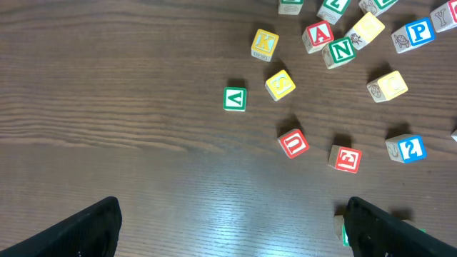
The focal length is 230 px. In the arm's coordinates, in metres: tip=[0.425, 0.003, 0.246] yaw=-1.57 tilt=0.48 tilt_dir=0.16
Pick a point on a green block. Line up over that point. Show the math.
Green block: at (235, 93)
Going straight down, the gripper lands at: (243, 155)
Error right in the picture ≈ -0.010 m
Error up in the picture ≈ 0.086 m
Picture right, in the arm's axes = (cos(yaw), sin(yaw)) = (cos(-1.57), sin(-1.57)) = (0.001, -1.000)
Picture up, in the arm's axes = (-sin(yaw), cos(yaw)) = (1.000, 0.001)
Move = error right × picture right + error up × picture up = -0.010 × (0.001, -1.000) + 0.086 × (1.000, 0.001) = (0.086, 0.010) m
New position = tip + move = (0.425, 0.003) + (0.086, 0.010) = (0.511, 0.013) m
Length of the move = √(0.086² + 0.010²) = 0.087 m
Lined up before the move (within 0.02 m)? 0.087 ≥ 0.02, so no
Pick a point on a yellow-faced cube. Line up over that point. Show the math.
Yellow-faced cube: at (280, 85)
Going straight down, the gripper lands at: (243, 155)
Error right in the picture ≈ 0.049 m
Error up in the picture ≈ 0.097 m
Picture right, in the arm's axes = (cos(yaw), sin(yaw)) = (cos(-1.57), sin(-1.57)) = (0.001, -1.000)
Picture up, in the arm's axes = (-sin(yaw), cos(yaw)) = (1.000, 0.001)
Move = error right × picture right + error up × picture up = 0.049 × (0.001, -1.000) + 0.097 × (1.000, 0.001) = (0.097, -0.049) m
New position = tip + move = (0.425, 0.003) + (0.097, -0.049) = (0.522, -0.046) m
Length of the move = √(0.097² + (-0.049)²) = 0.109 m
Lined up before the move (within 0.02 m)? 0.109 ≥ 0.02, so no
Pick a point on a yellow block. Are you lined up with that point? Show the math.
Yellow block: at (368, 27)
Going straight down, the gripper lands at: (243, 155)
Error right in the picture ≈ 0.163 m
Error up in the picture ≈ 0.172 m
Picture right, in the arm's axes = (cos(yaw), sin(yaw)) = (cos(-1.57), sin(-1.57)) = (0.001, -1.000)
Picture up, in the arm's axes = (-sin(yaw), cos(yaw)) = (1.000, 0.001)
Move = error right × picture right + error up × picture up = 0.163 × (0.001, -1.000) + 0.172 × (1.000, 0.001) = (0.172, -0.163) m
New position = tip + move = (0.425, 0.003) + (0.172, -0.163) = (0.597, -0.160) m
Length of the move = √(0.172² + (-0.163)²) = 0.237 m
Lined up (within 0.02 m)? 0.237 ≥ 0.02, so no
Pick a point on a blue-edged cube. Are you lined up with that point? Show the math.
Blue-edged cube: at (405, 145)
Going straight down, the gripper lands at: (243, 155)
Error right in the picture ≈ 0.211 m
Error up in the picture ≈ 0.018 m
Picture right, in the arm's axes = (cos(yaw), sin(yaw)) = (cos(-1.57), sin(-1.57)) = (0.001, -1.000)
Picture up, in the arm's axes = (-sin(yaw), cos(yaw)) = (1.000, 0.001)
Move = error right × picture right + error up × picture up = 0.211 × (0.001, -1.000) + 0.018 × (1.000, 0.001) = (0.018, -0.211) m
New position = tip + move = (0.425, 0.003) + (0.018, -0.211) = (0.443, -0.208) m
Length of the move = √(0.018² + (-0.211)²) = 0.212 m
Lined up (within 0.02 m)? 0.212 ≥ 0.02, so no
